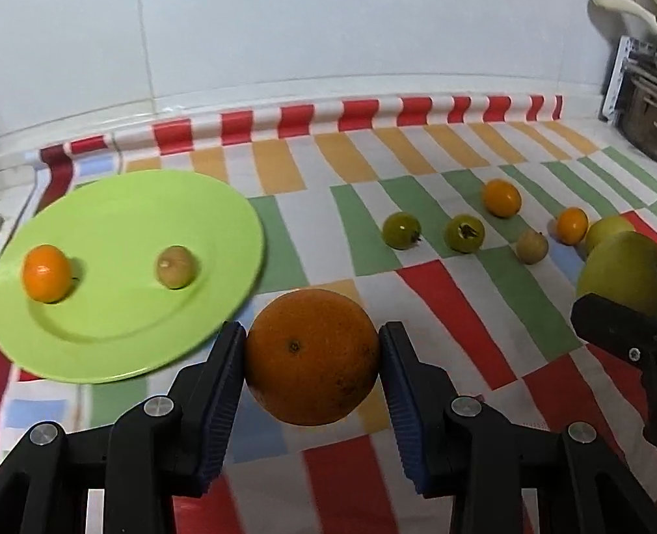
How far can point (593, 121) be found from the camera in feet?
1.827

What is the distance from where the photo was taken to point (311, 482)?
0.574 feet

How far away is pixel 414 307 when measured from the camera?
0.853 feet

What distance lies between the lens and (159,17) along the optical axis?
31.5 centimetres

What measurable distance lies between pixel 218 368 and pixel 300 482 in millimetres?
116

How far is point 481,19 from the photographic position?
0.414m

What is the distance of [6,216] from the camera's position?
0.320 metres

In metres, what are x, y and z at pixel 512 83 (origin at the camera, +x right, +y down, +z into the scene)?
(0.271, -0.258, 0.490)

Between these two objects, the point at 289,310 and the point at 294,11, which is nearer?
the point at 289,310

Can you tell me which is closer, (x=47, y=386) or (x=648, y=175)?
(x=47, y=386)

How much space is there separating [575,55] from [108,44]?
0.662m

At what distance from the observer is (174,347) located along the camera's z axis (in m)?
0.209

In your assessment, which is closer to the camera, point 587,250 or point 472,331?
point 472,331

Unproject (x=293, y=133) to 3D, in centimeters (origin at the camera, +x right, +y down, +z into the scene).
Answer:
(-3.9, -15.0, 42.9)

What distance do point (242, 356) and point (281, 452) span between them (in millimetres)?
101

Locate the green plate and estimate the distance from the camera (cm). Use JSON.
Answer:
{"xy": [134, 308], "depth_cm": 24.3}

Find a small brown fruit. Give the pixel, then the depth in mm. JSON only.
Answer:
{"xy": [176, 266], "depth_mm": 244}

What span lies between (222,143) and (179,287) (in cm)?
22.1

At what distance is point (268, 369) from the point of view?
10.5 centimetres
